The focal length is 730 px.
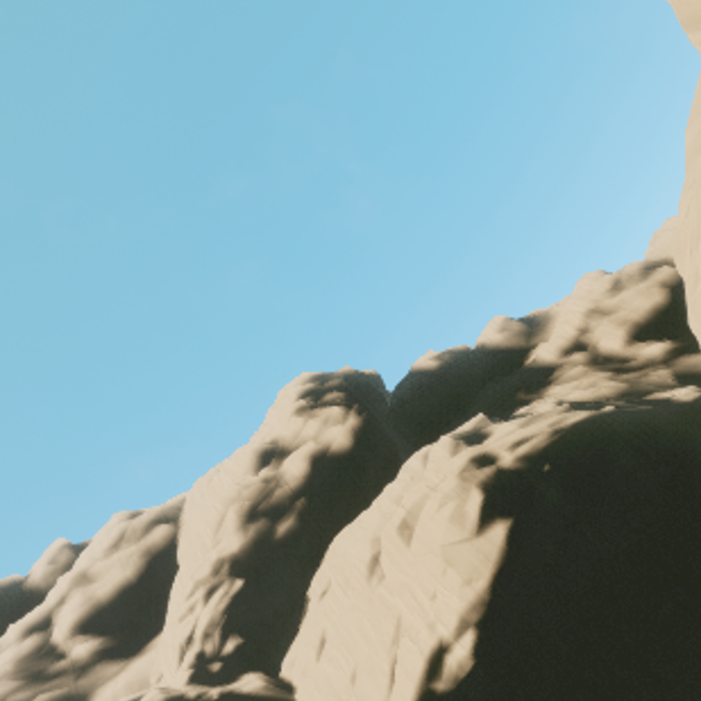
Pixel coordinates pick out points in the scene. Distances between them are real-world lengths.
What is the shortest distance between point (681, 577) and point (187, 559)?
155 ft

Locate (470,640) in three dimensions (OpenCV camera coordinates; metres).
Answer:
(7.62, 17.70, 45.39)

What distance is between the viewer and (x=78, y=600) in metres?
84.5

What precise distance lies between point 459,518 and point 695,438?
1967cm

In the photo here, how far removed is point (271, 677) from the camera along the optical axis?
60662 millimetres

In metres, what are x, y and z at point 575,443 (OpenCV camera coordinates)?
(17.13, 6.89, 53.98)

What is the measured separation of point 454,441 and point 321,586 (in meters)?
16.2

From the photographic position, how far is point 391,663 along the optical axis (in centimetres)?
4917

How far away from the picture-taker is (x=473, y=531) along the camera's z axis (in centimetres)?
4981

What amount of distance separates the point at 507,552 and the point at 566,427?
468 inches

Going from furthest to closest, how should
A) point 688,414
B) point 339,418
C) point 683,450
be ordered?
point 339,418
point 688,414
point 683,450

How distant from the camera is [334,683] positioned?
54.3 m

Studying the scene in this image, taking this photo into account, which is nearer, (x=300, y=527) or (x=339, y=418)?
(x=300, y=527)

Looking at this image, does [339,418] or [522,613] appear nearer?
[522,613]

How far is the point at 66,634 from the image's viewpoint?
81.1 metres

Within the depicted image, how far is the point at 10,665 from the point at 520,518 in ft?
193

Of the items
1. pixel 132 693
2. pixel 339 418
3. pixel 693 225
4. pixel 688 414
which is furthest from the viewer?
pixel 339 418

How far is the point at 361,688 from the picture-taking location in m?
50.5

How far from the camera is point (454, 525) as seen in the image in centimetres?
5093

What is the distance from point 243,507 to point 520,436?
31213 mm

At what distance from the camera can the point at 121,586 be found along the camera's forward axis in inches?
3286

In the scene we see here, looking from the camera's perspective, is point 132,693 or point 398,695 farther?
point 132,693

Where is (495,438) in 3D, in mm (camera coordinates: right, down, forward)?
(11829, 6921, 57671)
